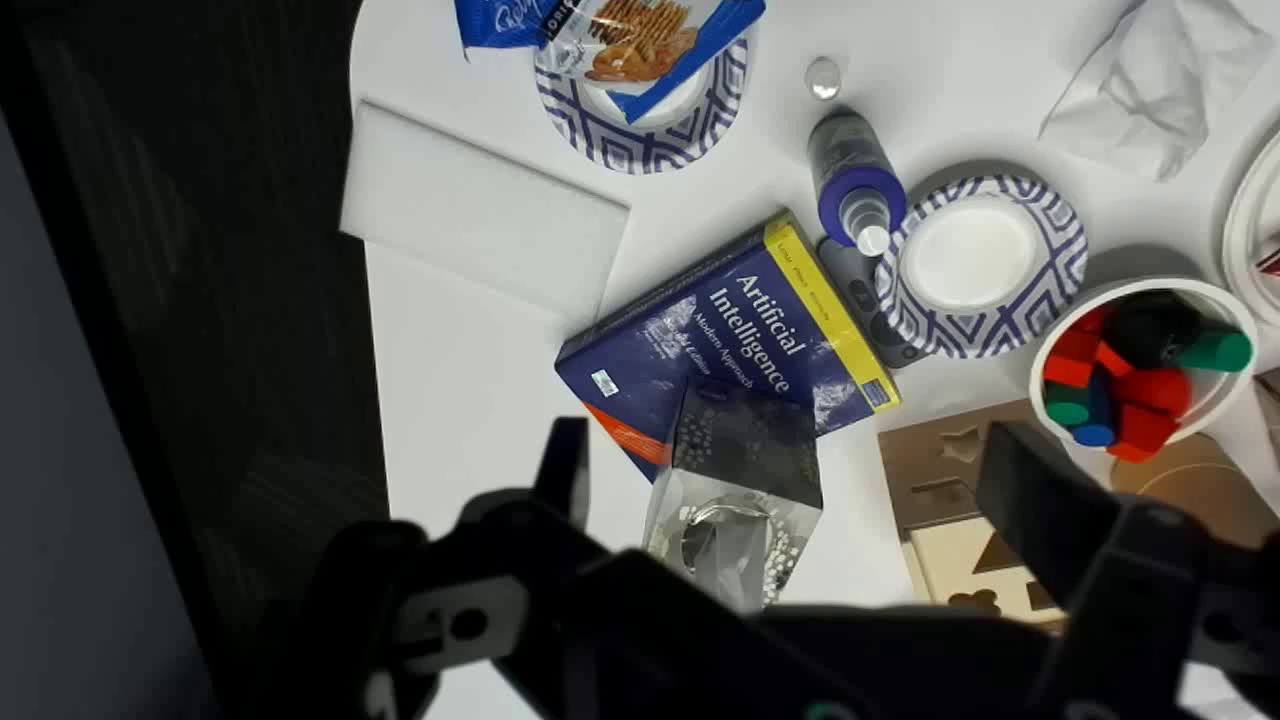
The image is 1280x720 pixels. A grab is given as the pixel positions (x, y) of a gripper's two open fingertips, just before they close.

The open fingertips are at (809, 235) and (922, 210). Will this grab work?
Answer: Yes

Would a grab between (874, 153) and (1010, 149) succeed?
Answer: No

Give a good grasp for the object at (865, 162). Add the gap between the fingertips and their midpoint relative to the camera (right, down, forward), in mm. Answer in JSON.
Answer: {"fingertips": [[809, 229], [920, 194]], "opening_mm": 63, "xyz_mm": [125, -87, 421]}

